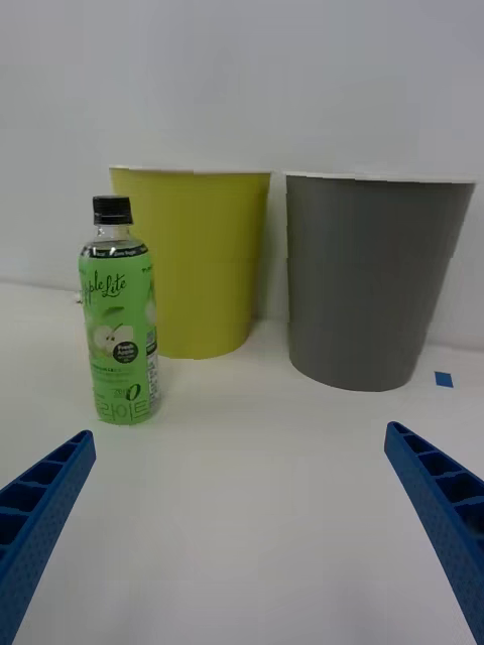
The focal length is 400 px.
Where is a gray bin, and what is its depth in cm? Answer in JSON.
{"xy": [365, 280], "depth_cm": 39.1}
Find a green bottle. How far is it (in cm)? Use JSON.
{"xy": [116, 278], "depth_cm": 31.9}
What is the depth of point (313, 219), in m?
0.393
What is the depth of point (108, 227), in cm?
32.0
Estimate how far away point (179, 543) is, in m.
0.261
